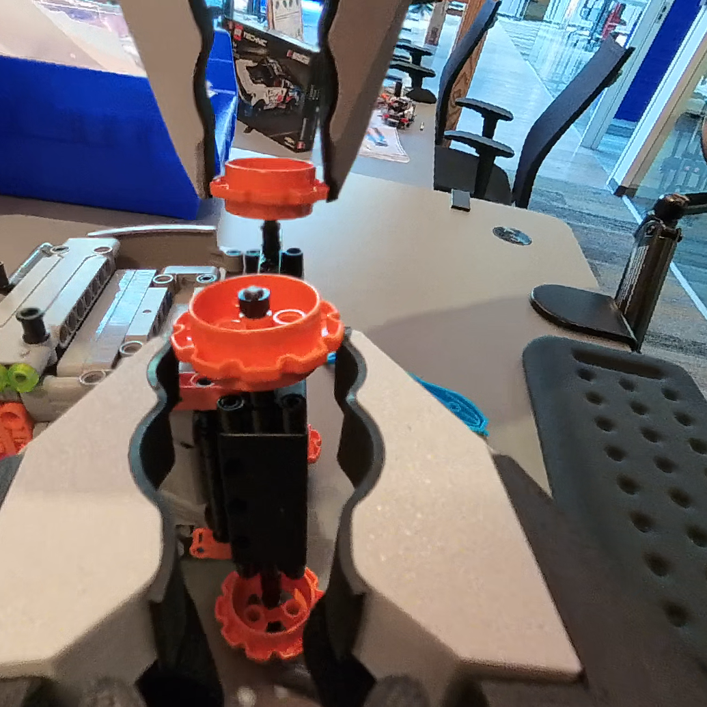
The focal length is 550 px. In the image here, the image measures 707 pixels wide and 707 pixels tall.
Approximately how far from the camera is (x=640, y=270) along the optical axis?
517 millimetres

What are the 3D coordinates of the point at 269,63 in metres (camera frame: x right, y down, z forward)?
(-0.268, -0.845, 1.664)

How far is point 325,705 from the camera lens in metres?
0.18

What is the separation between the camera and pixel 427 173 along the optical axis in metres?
1.77

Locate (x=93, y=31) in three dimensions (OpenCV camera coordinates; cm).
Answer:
(-18.9, -22.9, 38.5)

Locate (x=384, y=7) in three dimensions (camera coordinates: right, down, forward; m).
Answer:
(0.006, -0.092, 0.159)

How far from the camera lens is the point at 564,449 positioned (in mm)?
303

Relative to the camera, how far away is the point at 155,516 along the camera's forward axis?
75 mm

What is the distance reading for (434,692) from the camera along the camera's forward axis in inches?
2.51

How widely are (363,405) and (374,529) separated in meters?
0.03

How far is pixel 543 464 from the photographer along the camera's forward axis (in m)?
0.31

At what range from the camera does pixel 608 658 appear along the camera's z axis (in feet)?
0.22

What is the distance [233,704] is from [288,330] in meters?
0.14

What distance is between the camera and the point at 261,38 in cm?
166.9

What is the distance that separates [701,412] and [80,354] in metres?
0.34
